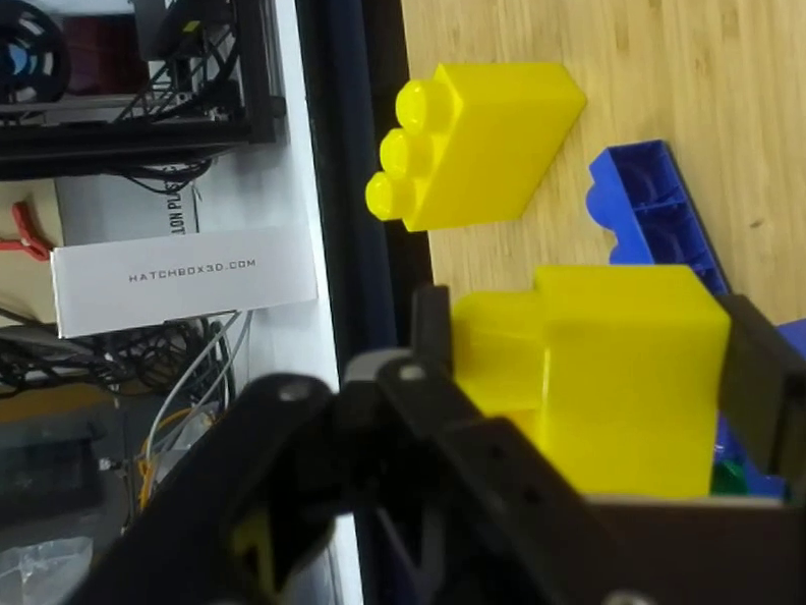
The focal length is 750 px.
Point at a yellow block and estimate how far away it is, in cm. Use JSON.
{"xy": [487, 117], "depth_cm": 38.2}
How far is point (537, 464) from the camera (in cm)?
9.3
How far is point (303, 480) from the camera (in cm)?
11.1
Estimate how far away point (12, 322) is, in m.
1.078
